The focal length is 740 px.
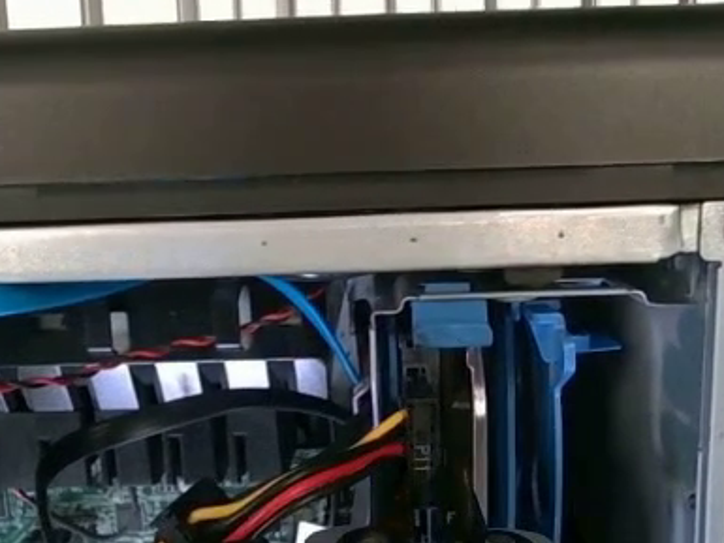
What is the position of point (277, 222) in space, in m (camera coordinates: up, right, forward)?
(0.009, -0.016, 0.142)

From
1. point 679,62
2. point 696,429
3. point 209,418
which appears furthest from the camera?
point 209,418

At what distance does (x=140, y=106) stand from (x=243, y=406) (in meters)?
0.108

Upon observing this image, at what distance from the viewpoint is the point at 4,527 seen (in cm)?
31.7

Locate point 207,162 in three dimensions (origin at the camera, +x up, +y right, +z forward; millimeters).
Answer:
(20, -29, 139)

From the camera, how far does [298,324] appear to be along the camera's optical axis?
214mm

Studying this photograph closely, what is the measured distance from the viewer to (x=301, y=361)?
0.716 feet

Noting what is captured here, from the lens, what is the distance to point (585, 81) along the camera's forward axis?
137 mm

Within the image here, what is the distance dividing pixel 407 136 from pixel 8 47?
0.078m

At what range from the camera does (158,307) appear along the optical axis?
8.29 inches

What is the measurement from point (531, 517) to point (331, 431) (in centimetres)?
6.4

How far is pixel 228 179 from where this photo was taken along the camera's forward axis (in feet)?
0.458

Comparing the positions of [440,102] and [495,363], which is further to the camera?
[495,363]

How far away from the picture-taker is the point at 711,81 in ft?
0.446

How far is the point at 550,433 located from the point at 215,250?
0.329 feet

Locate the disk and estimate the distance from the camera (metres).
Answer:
[465,446], 0.168 metres

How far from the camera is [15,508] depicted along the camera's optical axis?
12.42 inches

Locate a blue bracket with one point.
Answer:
(544, 389)

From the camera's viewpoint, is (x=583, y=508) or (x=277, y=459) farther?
(x=277, y=459)
